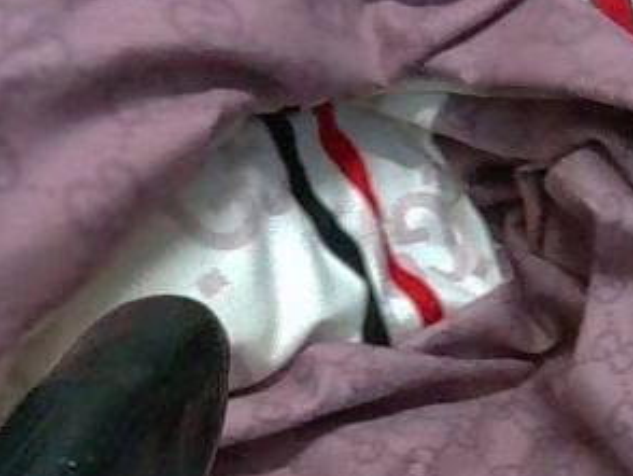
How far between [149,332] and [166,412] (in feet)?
0.036

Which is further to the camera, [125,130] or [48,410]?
[125,130]

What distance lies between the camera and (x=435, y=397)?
0.219 metres

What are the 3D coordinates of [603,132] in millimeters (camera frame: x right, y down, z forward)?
(62, -23, 184)

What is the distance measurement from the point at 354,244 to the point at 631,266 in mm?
73

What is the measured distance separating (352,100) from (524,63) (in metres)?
0.055

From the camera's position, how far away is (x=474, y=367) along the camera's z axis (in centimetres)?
22.1

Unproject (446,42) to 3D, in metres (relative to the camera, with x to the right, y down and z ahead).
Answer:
(0.032, -0.048, 0.216)

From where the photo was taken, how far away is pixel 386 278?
0.224 metres

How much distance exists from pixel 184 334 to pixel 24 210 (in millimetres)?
94

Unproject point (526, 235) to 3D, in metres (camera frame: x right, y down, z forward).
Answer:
(0.056, -0.001, 0.230)

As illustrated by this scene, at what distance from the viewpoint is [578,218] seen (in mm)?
193

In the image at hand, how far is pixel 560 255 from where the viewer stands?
212 mm

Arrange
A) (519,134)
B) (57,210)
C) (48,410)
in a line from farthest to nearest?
(519,134) > (57,210) > (48,410)

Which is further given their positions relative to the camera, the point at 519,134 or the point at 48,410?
the point at 519,134

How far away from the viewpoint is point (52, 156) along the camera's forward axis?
0.590 ft

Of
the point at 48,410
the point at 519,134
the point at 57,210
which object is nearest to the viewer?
the point at 48,410

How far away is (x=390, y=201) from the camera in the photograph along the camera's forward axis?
0.238 meters

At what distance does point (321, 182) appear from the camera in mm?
235

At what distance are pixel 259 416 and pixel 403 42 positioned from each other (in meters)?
0.097

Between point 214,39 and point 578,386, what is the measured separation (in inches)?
4.19

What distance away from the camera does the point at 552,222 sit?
0.213 m
